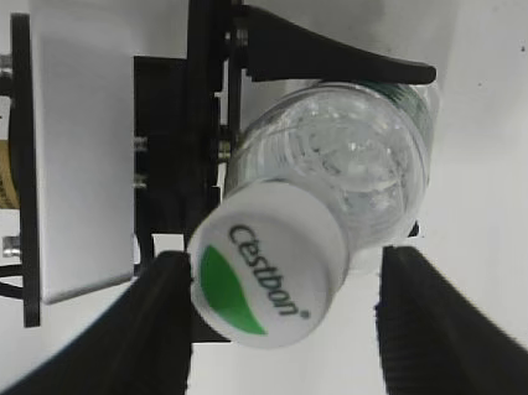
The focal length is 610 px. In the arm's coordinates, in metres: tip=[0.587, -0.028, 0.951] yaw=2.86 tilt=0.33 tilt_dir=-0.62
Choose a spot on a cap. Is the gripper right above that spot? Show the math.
Cap: at (267, 276)
Going straight down, the gripper lands at: (286, 292)
Gap right in the image: about -0.002 m
Gap up in the image: about 0.006 m
Image right, in the arm's axes = (cos(yaw), sin(yaw)) = (cos(2.86), sin(2.86)) = (-0.961, 0.278)
Image up, in the arm's axes = (-sin(yaw), cos(yaw)) = (-0.278, -0.961)
Move = gap right * image right + gap up * image up = -0.002 * (-0.961, 0.278) + 0.006 * (-0.278, -0.961) = (0.000, -0.006) m
New position = tip + move = (0.587, -0.028) + (0.000, -0.006) = (0.587, -0.034) m
Length of the move = sqrt(0.000^2 + (-0.006)^2) = 0.006 m
Lined up (within 0.02 m)? 0.006 < 0.02, so yes
